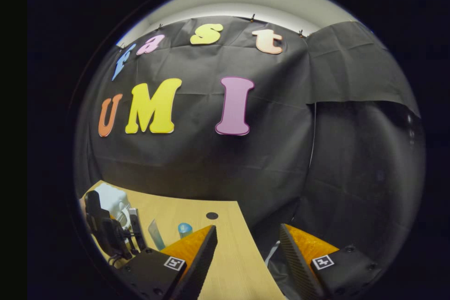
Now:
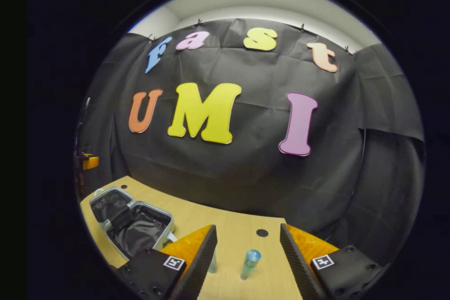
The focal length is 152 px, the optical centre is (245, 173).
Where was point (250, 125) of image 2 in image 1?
[189, 113]
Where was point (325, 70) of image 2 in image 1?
[268, 53]
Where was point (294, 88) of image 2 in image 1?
[231, 73]
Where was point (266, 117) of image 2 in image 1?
[203, 103]
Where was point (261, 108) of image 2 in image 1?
[199, 96]
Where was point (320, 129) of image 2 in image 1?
[259, 107]
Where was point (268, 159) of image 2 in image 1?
[207, 143]
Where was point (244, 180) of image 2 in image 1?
[191, 166]
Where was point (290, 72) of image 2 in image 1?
[229, 59]
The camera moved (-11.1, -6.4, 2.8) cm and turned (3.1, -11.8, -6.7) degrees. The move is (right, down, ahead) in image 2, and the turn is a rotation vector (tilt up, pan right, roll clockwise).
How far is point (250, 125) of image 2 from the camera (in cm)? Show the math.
In image 1: (189, 113)
Lens distortion: too large to triangulate
Depth by eye ~ 68.4 cm
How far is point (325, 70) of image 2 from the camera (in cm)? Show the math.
In image 1: (268, 53)
Lens distortion: too large to triangulate
Depth by eye ~ 55.9 cm
